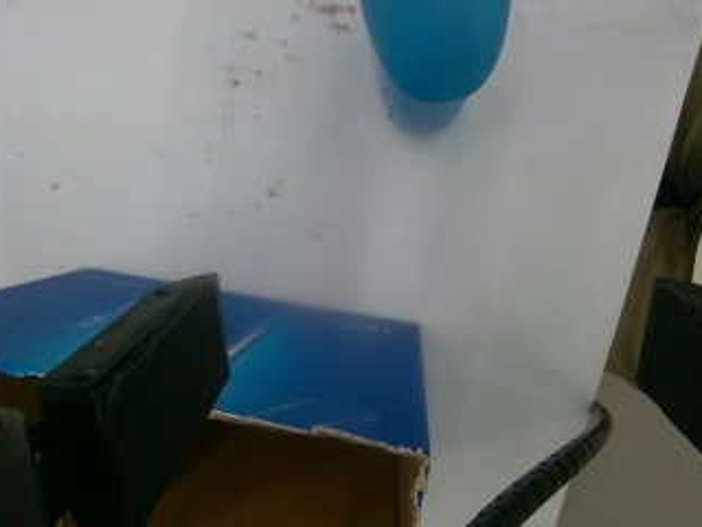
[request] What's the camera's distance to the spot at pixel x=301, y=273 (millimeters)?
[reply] 334
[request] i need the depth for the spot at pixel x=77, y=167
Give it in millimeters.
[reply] 336
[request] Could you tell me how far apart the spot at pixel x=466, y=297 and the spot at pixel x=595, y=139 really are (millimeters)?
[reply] 134
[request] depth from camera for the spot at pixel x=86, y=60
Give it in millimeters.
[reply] 322
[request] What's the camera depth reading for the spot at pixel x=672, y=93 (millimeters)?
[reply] 292
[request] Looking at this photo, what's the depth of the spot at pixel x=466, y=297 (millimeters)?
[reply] 326
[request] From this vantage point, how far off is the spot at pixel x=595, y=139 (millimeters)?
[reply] 301
